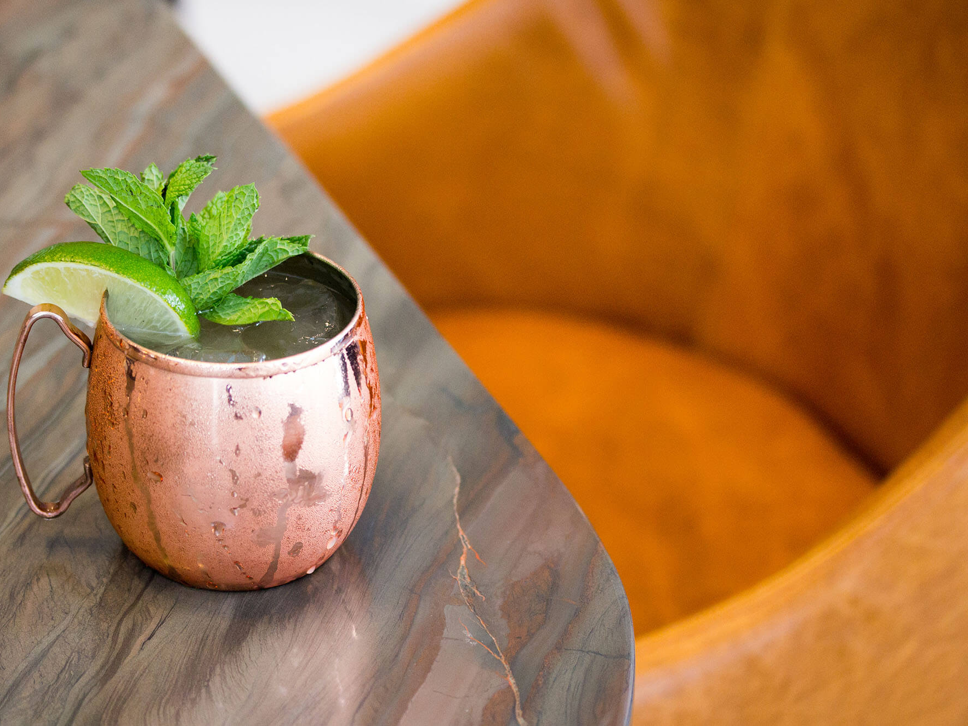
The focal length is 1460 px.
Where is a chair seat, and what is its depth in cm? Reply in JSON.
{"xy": [665, 454], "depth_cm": 92.2}
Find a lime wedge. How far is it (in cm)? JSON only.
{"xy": [97, 274], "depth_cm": 48.7}
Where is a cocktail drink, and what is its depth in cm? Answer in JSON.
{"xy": [208, 379], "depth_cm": 47.3}
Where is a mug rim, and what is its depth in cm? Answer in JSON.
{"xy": [241, 365], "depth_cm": 47.2}
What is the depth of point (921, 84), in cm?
88.6
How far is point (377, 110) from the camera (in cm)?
106.5
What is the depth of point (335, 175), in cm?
106.5
